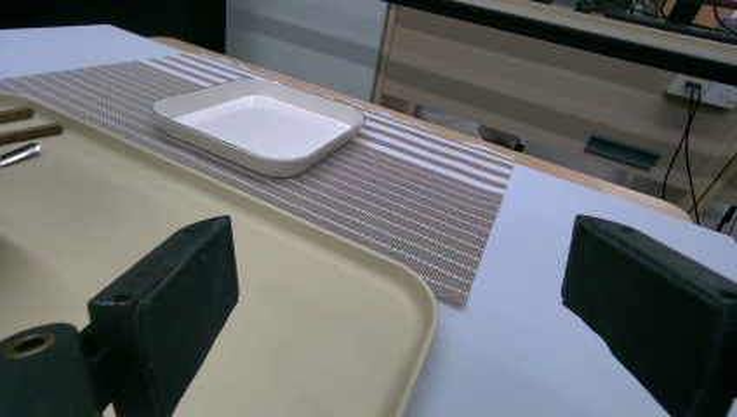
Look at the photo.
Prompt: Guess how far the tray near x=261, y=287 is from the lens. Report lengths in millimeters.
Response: 191 mm

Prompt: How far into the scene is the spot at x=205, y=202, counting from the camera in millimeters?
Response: 241 mm

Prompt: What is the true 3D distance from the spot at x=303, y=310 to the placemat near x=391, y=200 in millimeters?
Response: 128 mm

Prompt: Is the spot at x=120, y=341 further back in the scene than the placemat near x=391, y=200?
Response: nope

